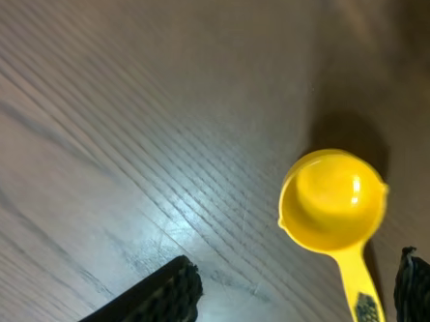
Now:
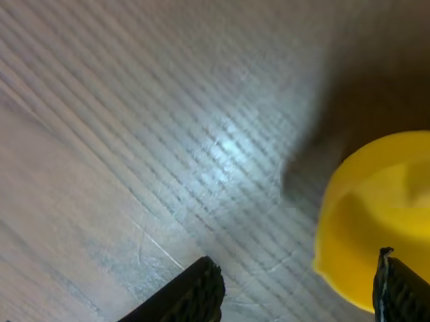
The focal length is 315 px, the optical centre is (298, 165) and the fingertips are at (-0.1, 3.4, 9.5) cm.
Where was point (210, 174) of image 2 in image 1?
[211, 188]
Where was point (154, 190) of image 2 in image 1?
[171, 201]
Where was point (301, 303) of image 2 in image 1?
[272, 270]
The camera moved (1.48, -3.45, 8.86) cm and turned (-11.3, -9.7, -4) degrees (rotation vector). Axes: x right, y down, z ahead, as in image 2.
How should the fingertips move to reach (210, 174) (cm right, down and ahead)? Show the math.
In image 1: (211, 188)
Lens distortion: small
With the camera's turn undone = (211, 188) rotated by (11.3, 9.7, 4) degrees = (267, 122)
Parallax in x = 267 − 210 = 57 px
Pixels from centre = 267 − 298 = -31 px
Depth = (focal length × move right − pixels from centre × move ahead) / parallax = (315 × 1.48 − (-31) × 8.86) / 57 = (466.2 − (-274.66)) / 57 = 740.86 / 57 = 13.0 cm
Right of the camera = (x − centre x) × depth / focal length = (210 − 298) × 13.0 / 315 = -3.6 cm
Down from the camera = (y − centre y) × depth / focal length = (174 − 165) × 13.0 / 315 = 0.4 cm
From the fingertips = (right, down, depth) − fingertips = (-3.6, 0.4, 13.0) − (-0.1, 3.4, 9.5) = (-3.5, -3.0, 3.5) cm
Between the fingers? no
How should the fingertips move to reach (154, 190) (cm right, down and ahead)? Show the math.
In image 1: (171, 201)
Lens distortion: small
With the camera's turn undone = (171, 201) rotated by (11.3, 9.7, 4) degrees = (230, 132)
Parallax in x = 230 − 154 = 76 px
Pixels from centre = 230 − 298 = -68 px
Depth = (focal length × move right − pixels from centre × move ahead) / parallax = (315 × 1.48 − (-68) × 8.86) / 76 = (466.2 − (-602.48)) / 76 = 1068.68 / 76 = 14.1 cm
Right of the camera = (x − centre x) × depth / focal length = (154 − 298) × 14.1 / 315 = -6.4 cm
Down from the camera = (y − centre y) × depth / focal length = (190 − 165) × 14.1 / 315 = 1.1 cm
From the fingertips = (right, down, depth) − fingertips = (-6.4, 1.1, 14.1) − (-0.1, 3.4, 9.5) = (-6.3, -2.3, 4.6) cm
Between the fingers? no
